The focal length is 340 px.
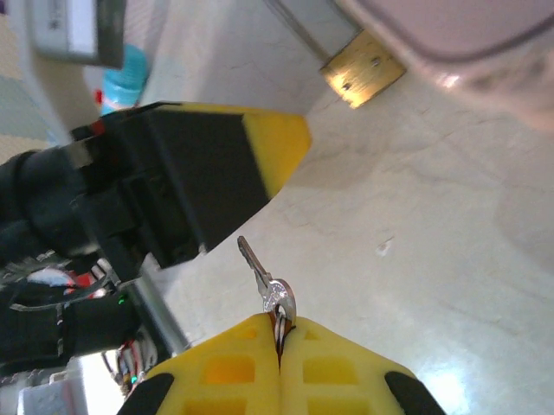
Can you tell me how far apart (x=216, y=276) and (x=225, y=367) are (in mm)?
196

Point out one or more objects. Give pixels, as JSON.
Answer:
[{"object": "thin grey metal key", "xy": [261, 280]}]

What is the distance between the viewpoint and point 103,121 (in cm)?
13.8

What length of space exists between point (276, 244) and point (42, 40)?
15.0 cm

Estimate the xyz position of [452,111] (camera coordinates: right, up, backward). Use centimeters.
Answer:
(7.0, 3.8, -13.3)

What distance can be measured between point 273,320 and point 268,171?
0.06 metres

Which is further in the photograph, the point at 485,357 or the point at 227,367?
the point at 485,357

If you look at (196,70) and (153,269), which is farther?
(153,269)

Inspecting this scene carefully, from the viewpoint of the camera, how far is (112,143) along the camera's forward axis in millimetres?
134

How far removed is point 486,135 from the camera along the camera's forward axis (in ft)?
0.40

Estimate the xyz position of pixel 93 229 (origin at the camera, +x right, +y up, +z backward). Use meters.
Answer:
(-0.069, -0.008, -0.129)

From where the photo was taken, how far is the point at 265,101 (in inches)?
8.89

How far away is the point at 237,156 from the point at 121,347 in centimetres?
35.8

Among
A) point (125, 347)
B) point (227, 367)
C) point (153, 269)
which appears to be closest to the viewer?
point (227, 367)

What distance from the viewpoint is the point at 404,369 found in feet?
0.21

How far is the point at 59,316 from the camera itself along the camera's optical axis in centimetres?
33.6

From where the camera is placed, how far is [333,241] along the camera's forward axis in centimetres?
17.6

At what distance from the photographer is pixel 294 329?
8.3cm
